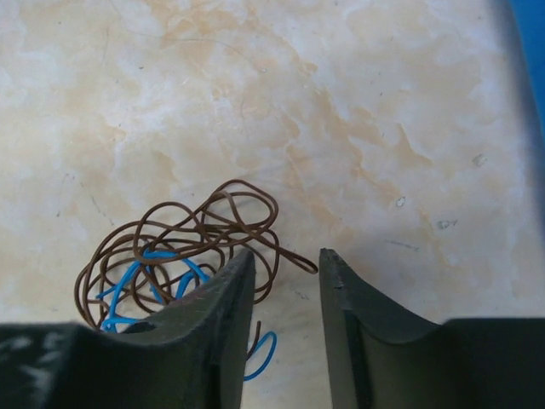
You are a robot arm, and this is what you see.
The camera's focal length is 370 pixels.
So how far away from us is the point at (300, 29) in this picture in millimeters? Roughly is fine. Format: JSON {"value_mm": 206}
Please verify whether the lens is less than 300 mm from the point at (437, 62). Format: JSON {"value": true}
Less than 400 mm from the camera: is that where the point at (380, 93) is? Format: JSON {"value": true}
